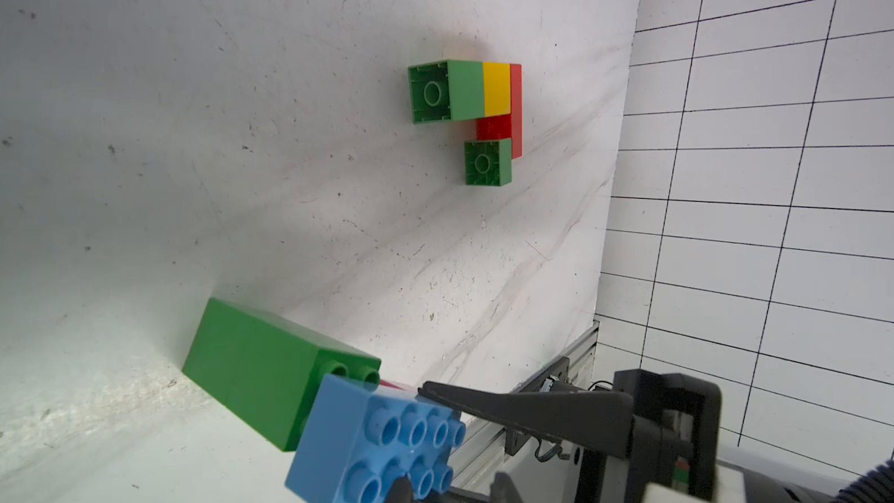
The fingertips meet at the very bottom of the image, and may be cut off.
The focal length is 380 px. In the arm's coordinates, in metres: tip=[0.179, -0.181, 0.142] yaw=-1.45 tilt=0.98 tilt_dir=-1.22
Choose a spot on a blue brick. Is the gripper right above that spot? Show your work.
Blue brick: at (375, 436)
Going straight down, the gripper lands at: (365, 449)
Offset right in the image ≈ 0.001 m
Offset up in the image ≈ 0.004 m
Image right, in the arm's axes = (cos(yaw), sin(yaw)) = (cos(-1.45), sin(-1.45)) = (0.121, -0.993)
Image up, in the arm's axes = (-sin(yaw), cos(yaw)) = (0.993, 0.121)
Move = offset right × image right + offset up × image up = 0.001 × (0.121, -0.993) + 0.004 × (0.993, 0.121) = (0.004, -0.001) m
New position = tip + move = (0.179, -0.181) + (0.004, -0.001) = (0.183, -0.182) m
Distance to move = √(0.004² + (-0.001)²) = 0.004 m
Lined up (within 0.02 m)? 0.004 < 0.02, so yes
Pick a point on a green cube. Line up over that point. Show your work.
Green cube: at (487, 155)
Going straight down, the gripper lands at: (365, 449)
Offset right in the image ≈ 0.207 m
Offset up in the image ≈ 0.079 m
Image right, in the arm's axes = (cos(yaw), sin(yaw)) = (cos(-1.45), sin(-1.45)) = (0.121, -0.993)
Image up, in the arm's axes = (-sin(yaw), cos(yaw)) = (0.993, 0.121)
Move = offset right × image right + offset up × image up = 0.207 × (0.121, -0.993) + 0.079 × (0.993, 0.121) = (0.103, -0.196) m
New position = tip + move = (0.179, -0.181) + (0.103, -0.196) = (0.282, -0.377) m
Distance to move = √(0.103² + (-0.196)²) = 0.221 m
Lined up to begin with (within 0.02 m)? 0.221 ≥ 0.02, so no
